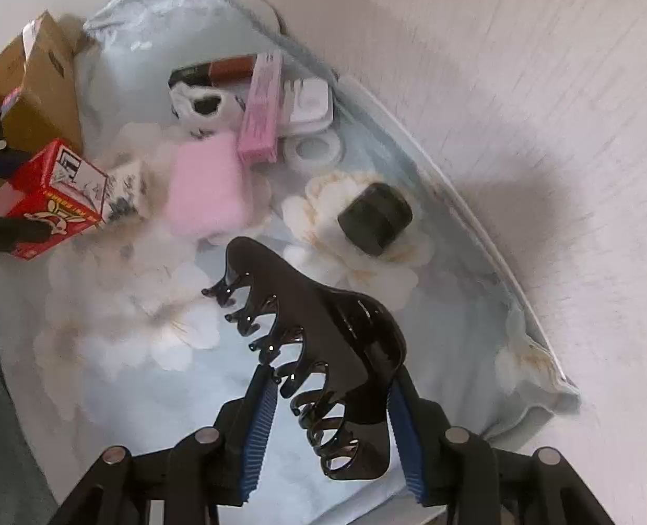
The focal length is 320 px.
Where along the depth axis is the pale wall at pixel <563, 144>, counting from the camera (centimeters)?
9.8 cm
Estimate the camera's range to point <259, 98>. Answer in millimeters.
224 mm
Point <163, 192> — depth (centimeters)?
22.2 cm
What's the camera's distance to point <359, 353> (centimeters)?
10.4 cm
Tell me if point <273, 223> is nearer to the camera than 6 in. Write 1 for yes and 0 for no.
0
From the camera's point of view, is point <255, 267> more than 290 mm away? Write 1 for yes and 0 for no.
0
